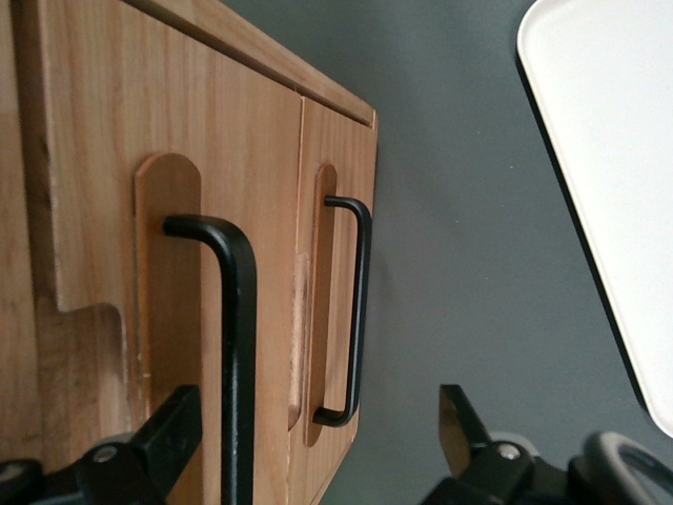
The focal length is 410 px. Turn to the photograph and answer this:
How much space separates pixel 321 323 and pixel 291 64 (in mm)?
173

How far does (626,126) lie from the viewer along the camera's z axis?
0.318 metres

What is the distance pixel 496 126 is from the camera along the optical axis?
0.352 metres

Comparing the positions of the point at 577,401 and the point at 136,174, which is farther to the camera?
the point at 577,401

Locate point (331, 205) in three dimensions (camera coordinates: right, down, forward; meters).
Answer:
(-0.007, -0.032, 0.278)

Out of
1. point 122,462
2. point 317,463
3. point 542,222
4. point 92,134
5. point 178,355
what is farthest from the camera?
point 542,222

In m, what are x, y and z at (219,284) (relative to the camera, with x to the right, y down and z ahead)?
(-0.052, 0.014, 0.174)

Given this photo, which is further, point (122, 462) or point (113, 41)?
point (113, 41)

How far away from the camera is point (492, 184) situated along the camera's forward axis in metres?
0.361

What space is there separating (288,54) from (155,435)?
191 mm

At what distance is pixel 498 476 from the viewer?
8.5 cm

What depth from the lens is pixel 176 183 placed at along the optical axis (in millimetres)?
142

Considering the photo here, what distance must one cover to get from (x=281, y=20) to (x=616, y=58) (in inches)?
12.01

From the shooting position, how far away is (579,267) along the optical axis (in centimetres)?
34.6

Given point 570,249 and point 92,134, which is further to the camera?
point 570,249

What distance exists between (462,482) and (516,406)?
352 millimetres

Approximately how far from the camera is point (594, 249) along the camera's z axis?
0.339 m

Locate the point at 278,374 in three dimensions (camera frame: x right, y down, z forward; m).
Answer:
(-0.039, 0.074, 0.248)

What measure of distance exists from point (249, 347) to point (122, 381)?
0.143ft

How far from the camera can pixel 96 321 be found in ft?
0.414

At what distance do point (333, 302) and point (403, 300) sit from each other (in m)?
0.114

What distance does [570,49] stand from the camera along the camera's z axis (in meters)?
0.323

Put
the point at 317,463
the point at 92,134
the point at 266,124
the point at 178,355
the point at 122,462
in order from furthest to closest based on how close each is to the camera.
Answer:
1. the point at 317,463
2. the point at 266,124
3. the point at 178,355
4. the point at 92,134
5. the point at 122,462
